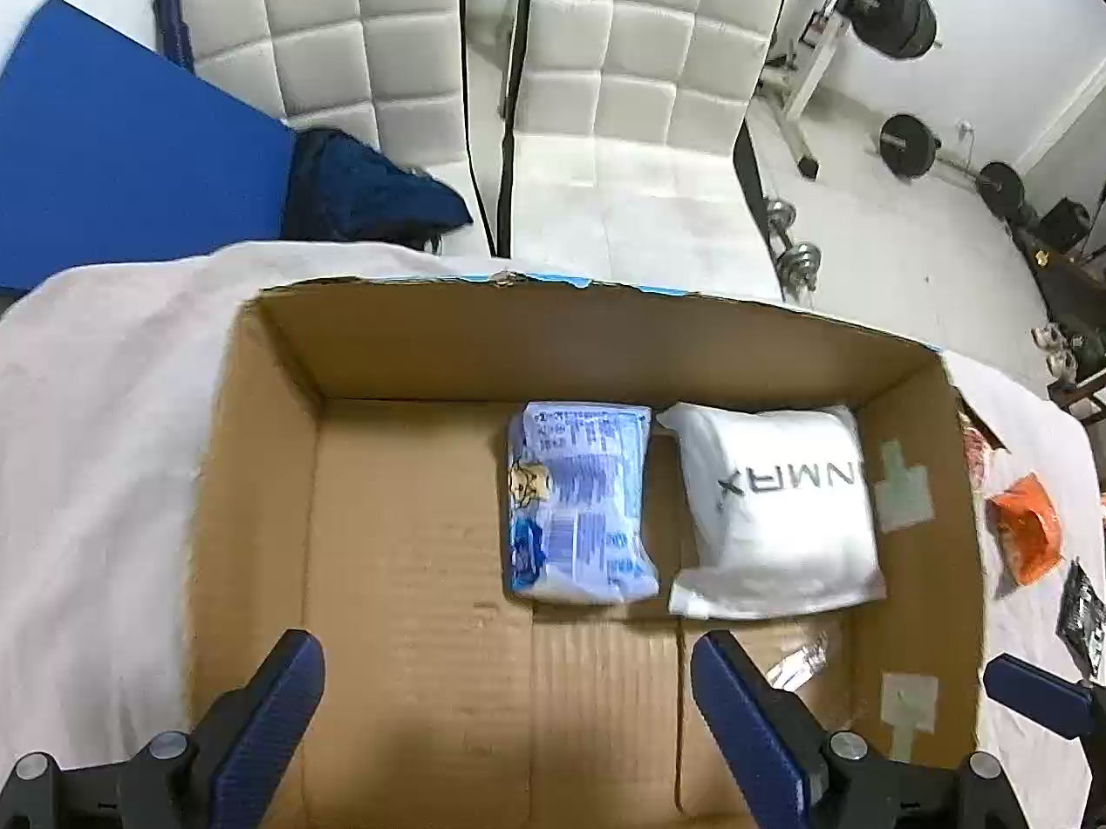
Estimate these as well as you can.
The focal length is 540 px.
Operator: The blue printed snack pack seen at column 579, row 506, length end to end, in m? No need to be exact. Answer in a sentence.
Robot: The span of the blue printed snack pack seen at column 579, row 506 along its longest direction is 0.09 m.
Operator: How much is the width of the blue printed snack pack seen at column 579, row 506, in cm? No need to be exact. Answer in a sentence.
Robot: Measured across, the blue printed snack pack seen at column 579, row 506 comes to 7 cm.
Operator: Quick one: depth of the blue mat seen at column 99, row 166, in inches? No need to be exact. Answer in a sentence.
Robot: The blue mat seen at column 99, row 166 sits 13 in from the camera.
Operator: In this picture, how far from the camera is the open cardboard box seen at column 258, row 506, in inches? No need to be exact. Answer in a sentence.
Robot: The open cardboard box seen at column 258, row 506 sits 8 in from the camera.
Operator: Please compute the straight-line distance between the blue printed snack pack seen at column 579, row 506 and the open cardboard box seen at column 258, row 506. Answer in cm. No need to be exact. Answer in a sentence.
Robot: As the crow flies, the blue printed snack pack seen at column 579, row 506 to the open cardboard box seen at column 258, row 506 is 14 cm.
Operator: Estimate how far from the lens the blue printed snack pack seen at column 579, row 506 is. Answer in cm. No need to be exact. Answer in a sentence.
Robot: The blue printed snack pack seen at column 579, row 506 has a depth from the camera of 24 cm.
